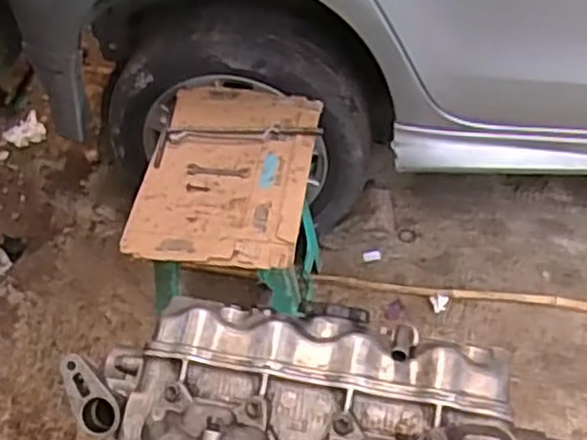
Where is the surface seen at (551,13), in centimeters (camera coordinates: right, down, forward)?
(46.2, -37.0, 136.2)

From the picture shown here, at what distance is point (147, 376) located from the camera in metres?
0.66

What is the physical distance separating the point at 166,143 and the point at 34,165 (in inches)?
27.58

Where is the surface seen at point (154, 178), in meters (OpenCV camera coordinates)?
(-0.245, -0.073, 1.309)

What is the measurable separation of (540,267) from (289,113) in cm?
70.1

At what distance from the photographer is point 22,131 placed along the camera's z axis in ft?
6.49

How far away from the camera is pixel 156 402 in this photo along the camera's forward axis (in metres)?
0.64

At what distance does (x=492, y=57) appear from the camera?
139.1cm

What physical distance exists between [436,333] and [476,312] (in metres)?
0.10

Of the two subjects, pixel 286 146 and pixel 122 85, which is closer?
pixel 286 146

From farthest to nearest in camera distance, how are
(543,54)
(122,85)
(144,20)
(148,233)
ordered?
(144,20) > (122,85) > (543,54) > (148,233)

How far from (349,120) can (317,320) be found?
87.4 centimetres

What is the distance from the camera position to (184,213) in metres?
1.25

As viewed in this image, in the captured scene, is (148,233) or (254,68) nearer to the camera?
(148,233)

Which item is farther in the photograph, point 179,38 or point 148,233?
point 179,38

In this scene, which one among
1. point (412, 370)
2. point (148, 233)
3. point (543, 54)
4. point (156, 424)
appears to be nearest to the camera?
point (156, 424)

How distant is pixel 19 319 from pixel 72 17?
667 mm

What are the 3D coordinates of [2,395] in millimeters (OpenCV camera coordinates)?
(-596, 360, 1511)

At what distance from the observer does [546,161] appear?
1449 mm

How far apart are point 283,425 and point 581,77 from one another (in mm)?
1047

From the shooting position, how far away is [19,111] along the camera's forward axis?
79.68 inches

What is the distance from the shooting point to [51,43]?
1.45 metres

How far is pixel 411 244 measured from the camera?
1.75 m
